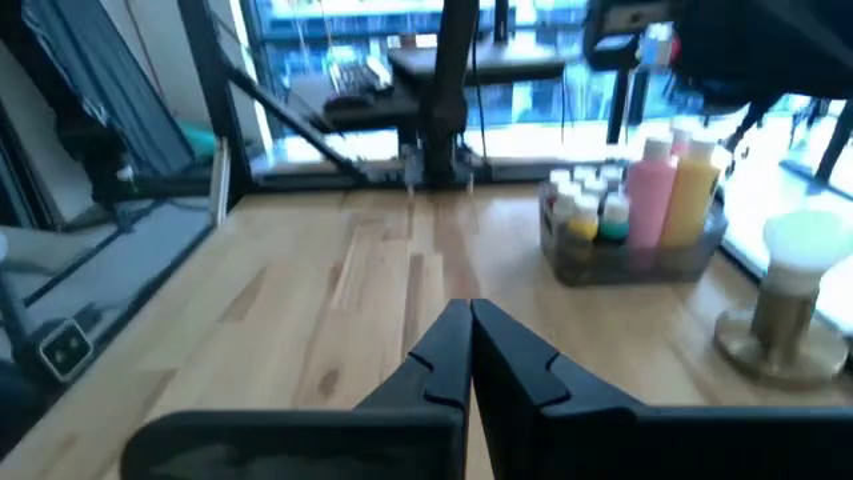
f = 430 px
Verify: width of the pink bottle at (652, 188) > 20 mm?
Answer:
yes
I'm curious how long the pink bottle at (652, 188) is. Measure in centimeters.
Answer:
12.3 cm
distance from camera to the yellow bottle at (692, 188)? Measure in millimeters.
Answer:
471 mm
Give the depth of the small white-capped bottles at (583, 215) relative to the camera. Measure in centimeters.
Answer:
48.2 cm
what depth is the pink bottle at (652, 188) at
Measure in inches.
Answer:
18.7 in
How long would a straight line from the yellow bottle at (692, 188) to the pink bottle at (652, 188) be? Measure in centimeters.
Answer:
4.3 cm
